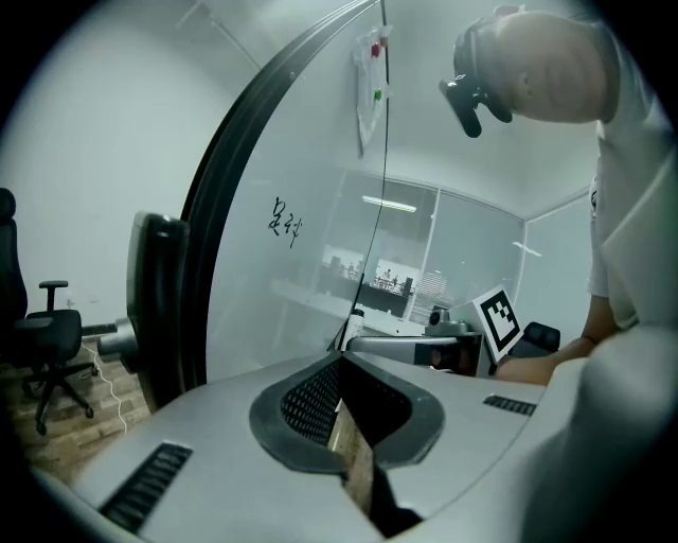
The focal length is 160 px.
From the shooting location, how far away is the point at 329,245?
0.853 ft

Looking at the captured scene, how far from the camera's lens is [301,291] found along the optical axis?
7.94 inches

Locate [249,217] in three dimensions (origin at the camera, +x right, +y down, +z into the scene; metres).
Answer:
(-0.055, -0.034, 0.089)

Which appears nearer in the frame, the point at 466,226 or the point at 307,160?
the point at 307,160

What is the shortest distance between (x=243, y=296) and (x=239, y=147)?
9.1 cm

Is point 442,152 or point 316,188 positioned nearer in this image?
point 316,188

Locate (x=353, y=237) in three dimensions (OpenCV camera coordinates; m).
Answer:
(0.040, -0.097, 0.429)

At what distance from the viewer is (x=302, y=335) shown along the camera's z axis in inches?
10.11

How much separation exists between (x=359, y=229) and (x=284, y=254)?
1.292 feet

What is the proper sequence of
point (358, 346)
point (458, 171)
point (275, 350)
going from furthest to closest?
point (458, 171) → point (275, 350) → point (358, 346)

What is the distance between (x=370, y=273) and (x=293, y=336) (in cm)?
168.3

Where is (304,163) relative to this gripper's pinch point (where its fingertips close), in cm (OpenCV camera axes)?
(-3.8, -14.8, 1.3)

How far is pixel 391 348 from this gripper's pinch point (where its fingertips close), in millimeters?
51

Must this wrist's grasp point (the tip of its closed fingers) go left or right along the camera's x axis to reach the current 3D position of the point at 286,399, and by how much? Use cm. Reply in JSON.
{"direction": "left", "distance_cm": 2.9}

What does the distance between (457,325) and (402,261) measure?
1724 millimetres

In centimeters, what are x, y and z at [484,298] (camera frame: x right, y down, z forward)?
(14.3, 2.6, 12.4)

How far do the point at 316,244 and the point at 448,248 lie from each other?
1.913 meters

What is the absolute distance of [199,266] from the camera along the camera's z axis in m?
0.064

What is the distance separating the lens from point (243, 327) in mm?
108

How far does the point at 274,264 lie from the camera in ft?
0.426

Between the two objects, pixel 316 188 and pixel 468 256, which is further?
pixel 468 256

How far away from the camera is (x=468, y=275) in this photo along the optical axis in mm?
1538

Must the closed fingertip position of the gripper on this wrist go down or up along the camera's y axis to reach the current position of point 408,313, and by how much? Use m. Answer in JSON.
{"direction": "down", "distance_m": 0.416}

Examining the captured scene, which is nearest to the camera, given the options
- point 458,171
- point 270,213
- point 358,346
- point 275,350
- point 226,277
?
point 226,277

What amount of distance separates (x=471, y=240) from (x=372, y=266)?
123.3 centimetres

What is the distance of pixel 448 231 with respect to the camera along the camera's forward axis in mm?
1601

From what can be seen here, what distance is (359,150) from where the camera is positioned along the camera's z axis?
254 mm
